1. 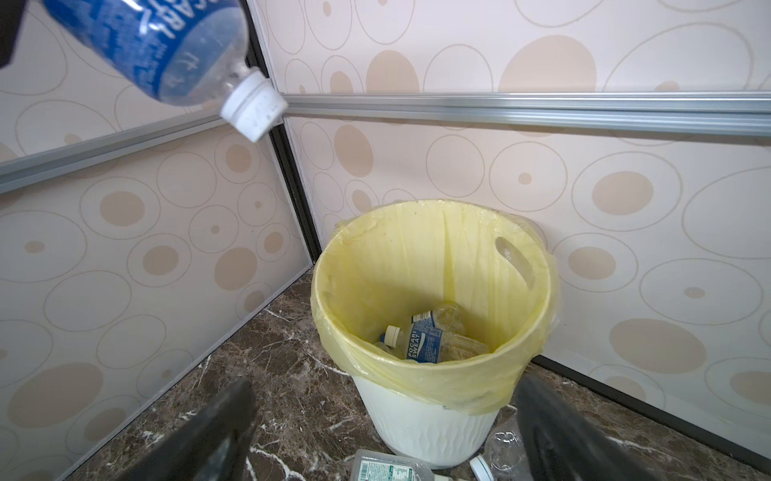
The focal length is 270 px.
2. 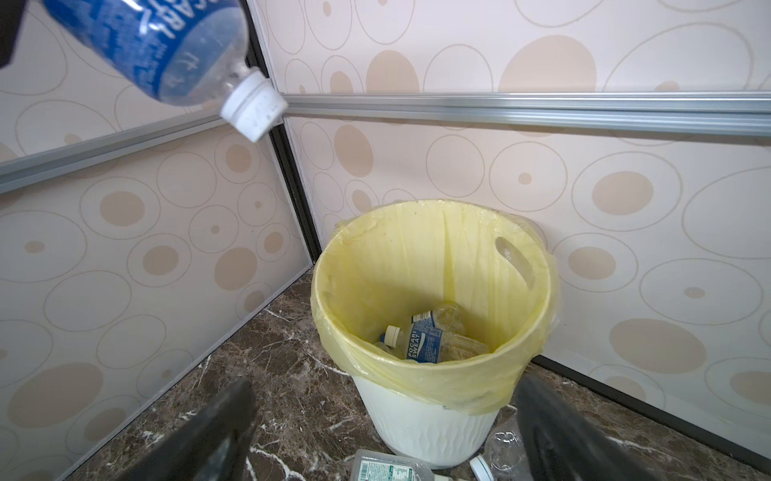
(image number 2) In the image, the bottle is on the left.
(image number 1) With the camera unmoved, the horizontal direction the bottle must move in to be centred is right.
